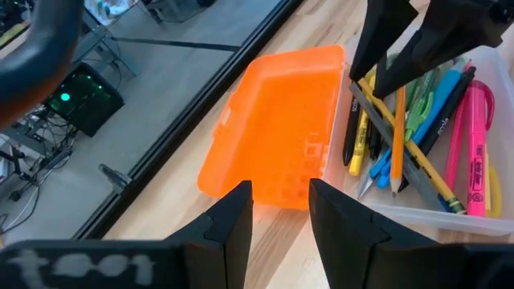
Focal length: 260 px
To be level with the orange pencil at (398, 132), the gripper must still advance 4.6 inches.
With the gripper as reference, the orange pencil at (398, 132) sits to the right.
